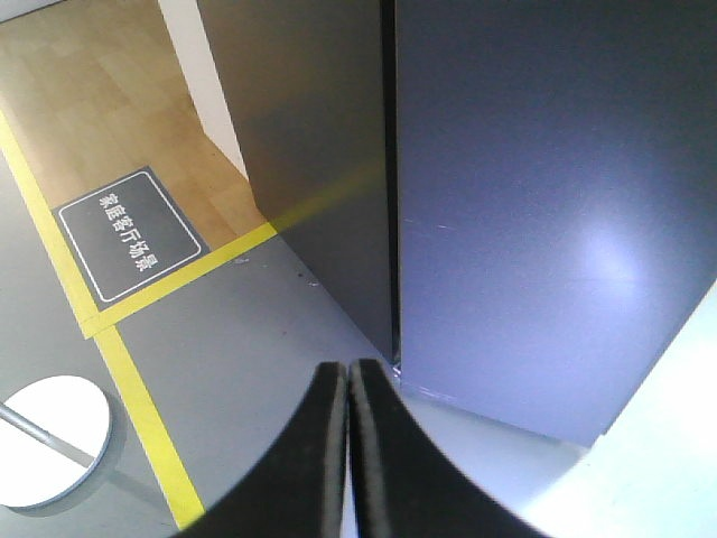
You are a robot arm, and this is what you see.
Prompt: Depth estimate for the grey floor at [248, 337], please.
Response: 1.294 m

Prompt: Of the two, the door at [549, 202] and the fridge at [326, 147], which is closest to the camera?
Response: The door

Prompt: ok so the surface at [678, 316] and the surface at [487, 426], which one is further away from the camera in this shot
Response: The surface at [487, 426]

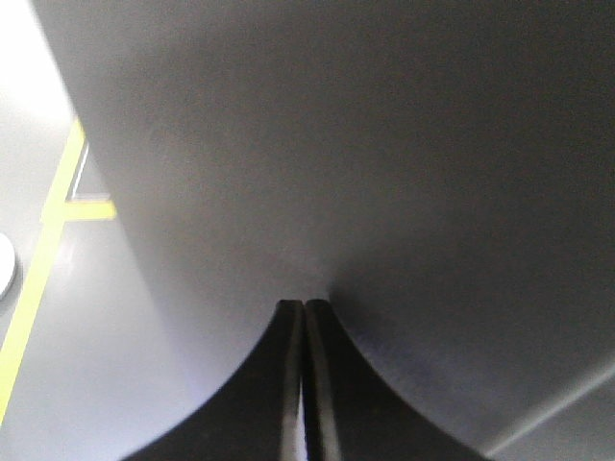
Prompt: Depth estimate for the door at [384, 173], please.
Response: 0.102 m

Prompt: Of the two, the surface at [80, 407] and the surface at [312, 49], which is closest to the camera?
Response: The surface at [312, 49]

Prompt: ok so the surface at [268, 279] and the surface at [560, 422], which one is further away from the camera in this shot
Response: The surface at [268, 279]

